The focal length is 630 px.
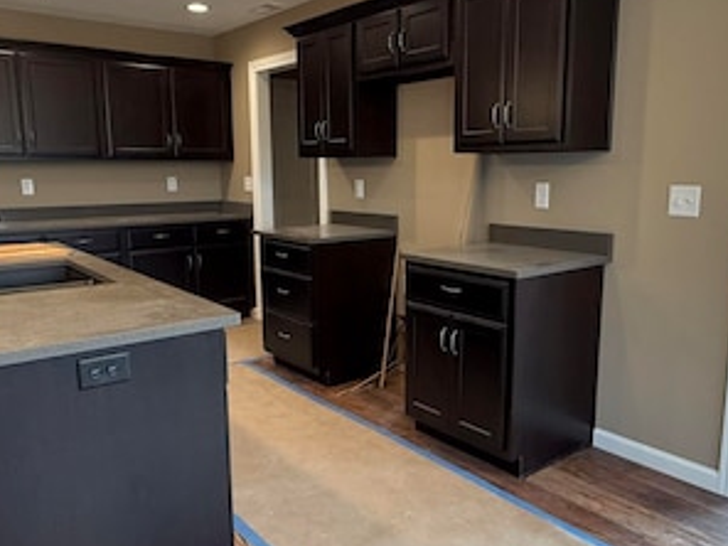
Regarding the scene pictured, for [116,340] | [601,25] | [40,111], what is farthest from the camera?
[40,111]

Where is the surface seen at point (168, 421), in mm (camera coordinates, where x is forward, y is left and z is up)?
(1705, 514, -398)

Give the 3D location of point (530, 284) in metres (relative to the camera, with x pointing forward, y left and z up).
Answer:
(2.58, -0.70, -0.05)

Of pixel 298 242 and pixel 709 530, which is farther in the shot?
pixel 298 242

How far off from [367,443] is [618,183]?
1685 mm

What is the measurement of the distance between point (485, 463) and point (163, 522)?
1.55 meters

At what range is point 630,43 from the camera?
2.69 metres

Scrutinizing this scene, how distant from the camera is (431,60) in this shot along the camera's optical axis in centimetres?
324

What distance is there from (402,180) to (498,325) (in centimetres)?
167

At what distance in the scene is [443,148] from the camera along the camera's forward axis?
3.69 meters

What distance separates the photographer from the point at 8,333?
156cm

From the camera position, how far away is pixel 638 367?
2779mm

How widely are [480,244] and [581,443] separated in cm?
113

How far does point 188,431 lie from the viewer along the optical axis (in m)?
1.74

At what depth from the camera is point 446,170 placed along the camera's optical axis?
12.1ft

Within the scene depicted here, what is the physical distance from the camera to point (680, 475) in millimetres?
2646

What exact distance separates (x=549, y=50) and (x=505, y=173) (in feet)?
2.55

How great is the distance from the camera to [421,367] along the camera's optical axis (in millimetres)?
3039

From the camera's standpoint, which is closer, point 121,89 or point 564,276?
point 564,276

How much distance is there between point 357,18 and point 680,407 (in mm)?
2662

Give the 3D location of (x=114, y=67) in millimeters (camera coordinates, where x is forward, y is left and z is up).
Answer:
(5091, 1949, 1619)

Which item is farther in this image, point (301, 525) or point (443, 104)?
point (443, 104)

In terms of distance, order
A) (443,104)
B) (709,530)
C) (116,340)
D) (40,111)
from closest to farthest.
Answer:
(116,340)
(709,530)
(443,104)
(40,111)
